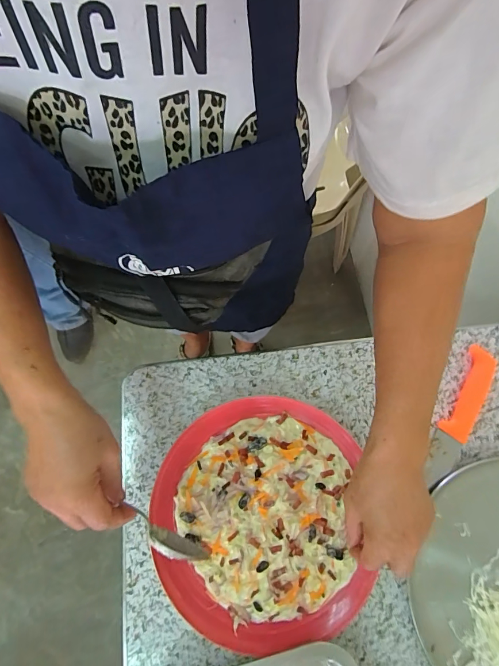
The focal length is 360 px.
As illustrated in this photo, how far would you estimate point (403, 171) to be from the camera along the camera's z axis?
9.09 inches

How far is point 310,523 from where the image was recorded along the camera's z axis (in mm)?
410

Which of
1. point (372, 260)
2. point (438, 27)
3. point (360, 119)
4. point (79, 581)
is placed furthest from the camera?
point (372, 260)

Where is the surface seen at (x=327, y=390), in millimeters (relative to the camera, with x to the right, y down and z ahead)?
(104, 77, 486)

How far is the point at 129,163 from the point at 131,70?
5.5cm

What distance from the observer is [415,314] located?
0.300m

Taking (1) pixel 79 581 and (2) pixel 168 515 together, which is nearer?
(2) pixel 168 515

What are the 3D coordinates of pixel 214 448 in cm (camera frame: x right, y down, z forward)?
(-4.3, 14.2, 44.8)

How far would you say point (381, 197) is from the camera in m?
0.271

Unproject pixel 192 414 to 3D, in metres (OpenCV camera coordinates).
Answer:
(-0.076, 0.109, 0.481)

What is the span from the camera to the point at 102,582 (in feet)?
3.117

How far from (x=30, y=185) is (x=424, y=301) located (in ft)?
0.959

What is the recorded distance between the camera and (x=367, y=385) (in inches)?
19.05

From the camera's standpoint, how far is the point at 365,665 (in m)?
0.401

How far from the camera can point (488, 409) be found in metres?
0.478

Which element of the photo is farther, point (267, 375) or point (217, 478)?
point (267, 375)

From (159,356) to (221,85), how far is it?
3.599 ft

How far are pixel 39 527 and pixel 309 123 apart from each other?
1.236 metres

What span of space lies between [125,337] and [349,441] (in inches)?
38.94

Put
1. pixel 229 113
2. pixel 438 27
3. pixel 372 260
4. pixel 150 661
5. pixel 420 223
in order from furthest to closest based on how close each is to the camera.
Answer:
pixel 372 260, pixel 150 661, pixel 420 223, pixel 229 113, pixel 438 27

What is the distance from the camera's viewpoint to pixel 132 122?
0.645 feet

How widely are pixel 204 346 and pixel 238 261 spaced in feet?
2.629

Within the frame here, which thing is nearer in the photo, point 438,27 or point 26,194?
point 438,27
